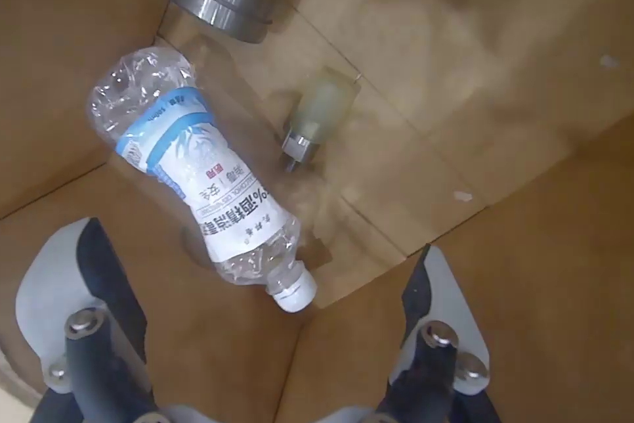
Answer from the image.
Q: Before I pick it up, is the small pale vial at pixel (322, 108) wider than 1 cm? Format: JSON
A: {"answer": true}
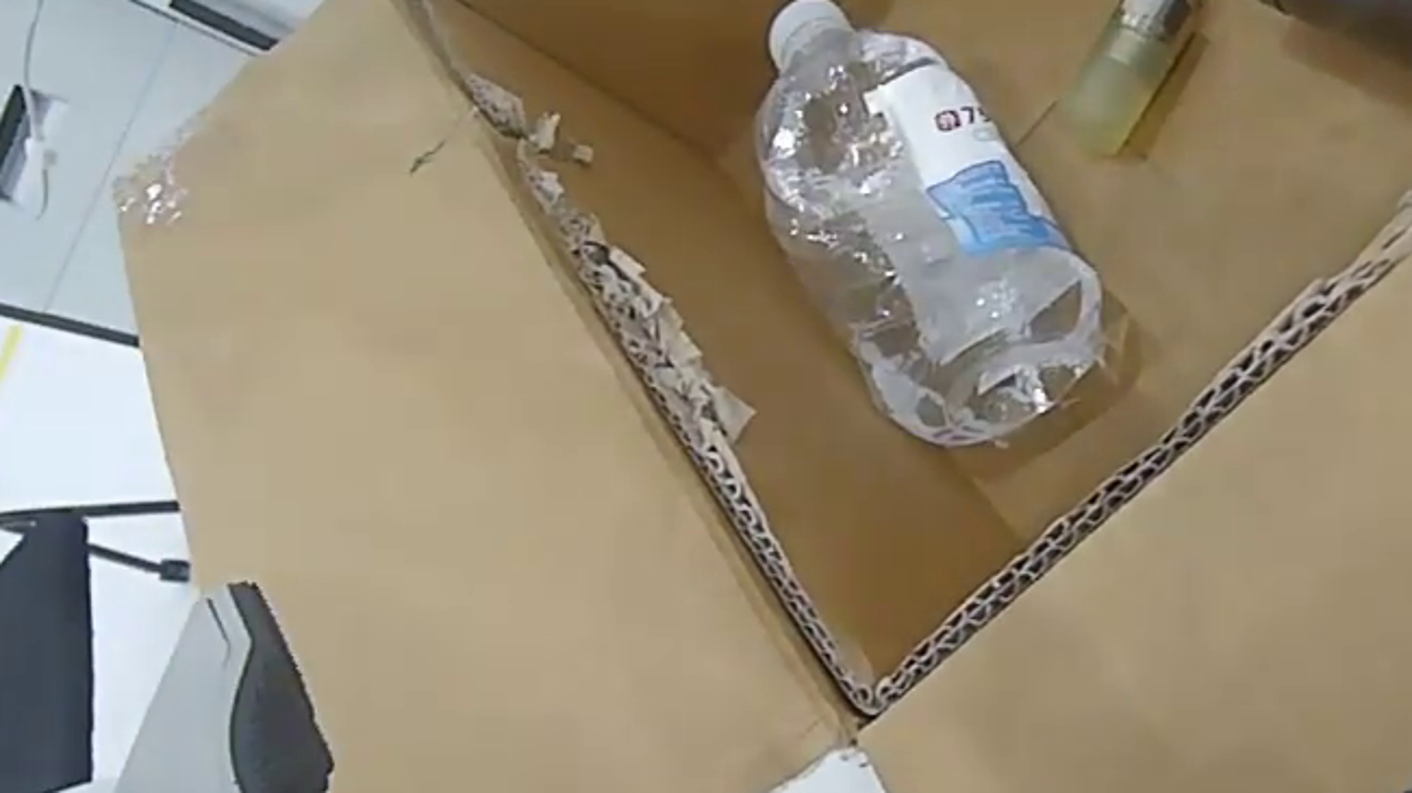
Q: Before I pick it up, is the bottle at pixel (930, 253) wider than 20 cm? Format: JSON
A: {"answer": false}
